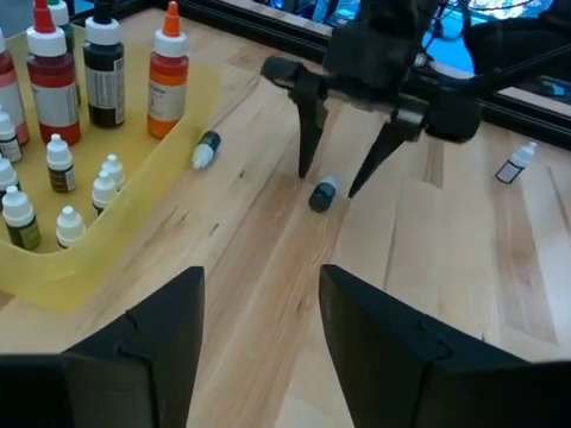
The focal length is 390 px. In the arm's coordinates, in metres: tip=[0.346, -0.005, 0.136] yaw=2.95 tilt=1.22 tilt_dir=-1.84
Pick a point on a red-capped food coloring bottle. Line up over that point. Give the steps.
Red-capped food coloring bottle: at (49, 60)
Going straight down, the gripper lands: below the picture
Offset right in the picture ≈ -0.144 m
Offset up in the picture ≈ 0.231 m
Picture right, in the arm's axes = (cos(yaw), sin(yaw)) = (cos(2.95), sin(2.95)) = (-0.982, 0.190)
Picture up, in the arm's axes = (-sin(yaw), cos(yaw)) = (-0.190, -0.982)
Move = offset right × picture right + offset up × picture up = -0.144 × (-0.982, 0.190) + 0.231 × (-0.190, -0.982) = (0.098, -0.254) m
Target = tip + move = (0.346, -0.005) + (0.098, -0.254) = (0.444, -0.259) m
Length of the move = √(0.098² + (-0.254)²) = 0.272 m
Lined up already (within 0.02 m)? 0.272 ≥ 0.02, so no
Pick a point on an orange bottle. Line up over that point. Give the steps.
Orange bottle: at (170, 61)
Going straight down, the gripper lands: below the picture
Offset right in the picture ≈ -0.054 m
Offset up in the picture ≈ 0.264 m
Picture right, in the arm's axes = (cos(yaw), sin(yaw)) = (cos(2.95), sin(2.95)) = (-0.982, 0.190)
Picture up, in the arm's axes = (-sin(yaw), cos(yaw)) = (-0.190, -0.982)
Move = offset right × picture right + offset up × picture up = -0.054 × (-0.982, 0.190) + 0.264 × (-0.190, -0.982) = (0.003, -0.270) m
Target = tip + move = (0.346, -0.005) + (0.003, -0.270) = (0.349, -0.275) m
Length of the move = √(0.003² + (-0.270)²) = 0.270 m
Lined up already (within 0.02 m)? 0.270 ≥ 0.02, so no
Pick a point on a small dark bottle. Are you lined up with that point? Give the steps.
Small dark bottle: at (104, 48)
Going straight down, the gripper lands: below the picture
Offset right in the picture ≈ -0.111 m
Offset up in the picture ≈ 0.270 m
Picture right, in the arm's axes = (cos(yaw), sin(yaw)) = (cos(2.95), sin(2.95)) = (-0.982, 0.190)
Picture up, in the arm's axes = (-sin(yaw), cos(yaw)) = (-0.190, -0.982)
Move = offset right × picture right + offset up × picture up = -0.111 × (-0.982, 0.190) + 0.270 × (-0.190, -0.982) = (0.058, -0.286) m
Target = tip + move = (0.346, -0.005) + (0.058, -0.286) = (0.404, -0.291) m
Length of the move = √(0.058² + (-0.286)²) = 0.292 m
Lined up (within 0.02 m)? 0.292 ≥ 0.02, so no
